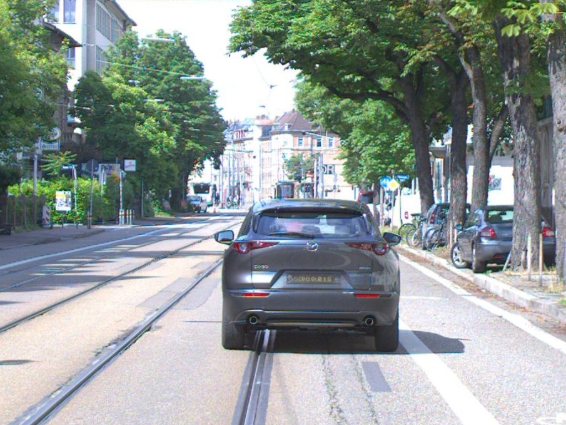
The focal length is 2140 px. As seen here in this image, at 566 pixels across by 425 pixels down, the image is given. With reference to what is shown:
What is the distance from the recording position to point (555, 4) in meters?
38.0

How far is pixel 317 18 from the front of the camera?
68.9 metres

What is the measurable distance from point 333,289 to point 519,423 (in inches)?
207

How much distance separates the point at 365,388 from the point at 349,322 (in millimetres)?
2928

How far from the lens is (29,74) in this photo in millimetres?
75236

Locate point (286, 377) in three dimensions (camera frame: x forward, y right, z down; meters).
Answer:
(18.55, 0.03, 1.42)

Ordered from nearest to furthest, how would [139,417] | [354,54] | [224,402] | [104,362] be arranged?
[139,417] < [224,402] < [104,362] < [354,54]

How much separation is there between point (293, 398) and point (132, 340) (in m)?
6.57

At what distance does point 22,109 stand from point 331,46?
11.3m

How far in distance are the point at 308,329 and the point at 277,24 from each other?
166ft

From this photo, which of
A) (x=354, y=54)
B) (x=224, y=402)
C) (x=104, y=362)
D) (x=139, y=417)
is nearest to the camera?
(x=139, y=417)

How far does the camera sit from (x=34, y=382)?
1768 cm

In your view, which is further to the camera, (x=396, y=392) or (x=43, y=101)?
(x=43, y=101)

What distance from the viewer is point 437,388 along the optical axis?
17567 millimetres

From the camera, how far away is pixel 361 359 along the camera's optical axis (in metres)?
20.6

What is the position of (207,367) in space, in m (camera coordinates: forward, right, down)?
(19.43, -0.69, 1.40)

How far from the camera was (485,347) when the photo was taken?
23.0 m

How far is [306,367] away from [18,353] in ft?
9.71

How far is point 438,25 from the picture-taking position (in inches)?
2276

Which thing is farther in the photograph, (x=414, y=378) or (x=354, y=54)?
(x=354, y=54)

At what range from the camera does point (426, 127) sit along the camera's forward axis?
76.9 meters

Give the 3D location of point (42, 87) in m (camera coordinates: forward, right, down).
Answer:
(75.43, -8.46, -4.35)

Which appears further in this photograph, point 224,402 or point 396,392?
point 396,392
